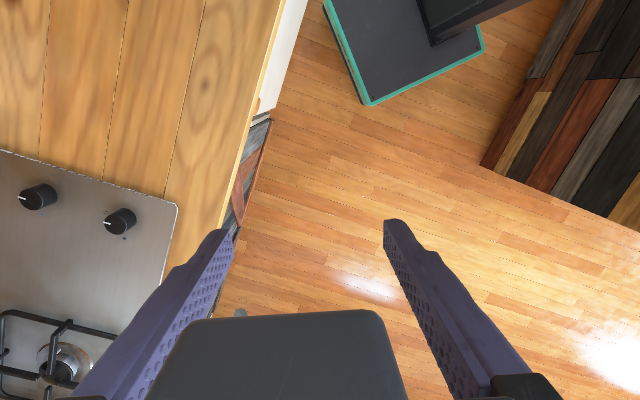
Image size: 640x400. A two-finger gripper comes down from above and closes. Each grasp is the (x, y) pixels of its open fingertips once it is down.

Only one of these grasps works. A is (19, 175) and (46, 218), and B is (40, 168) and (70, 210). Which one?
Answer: A

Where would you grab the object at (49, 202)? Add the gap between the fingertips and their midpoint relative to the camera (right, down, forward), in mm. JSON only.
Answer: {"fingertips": [[31, 177], [54, 211]], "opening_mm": 57, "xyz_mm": [-421, -8, 470]}

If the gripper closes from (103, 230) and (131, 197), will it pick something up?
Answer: Yes

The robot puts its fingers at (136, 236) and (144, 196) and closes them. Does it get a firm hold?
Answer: No

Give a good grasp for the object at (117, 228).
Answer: [[111, 204], [136, 232]]

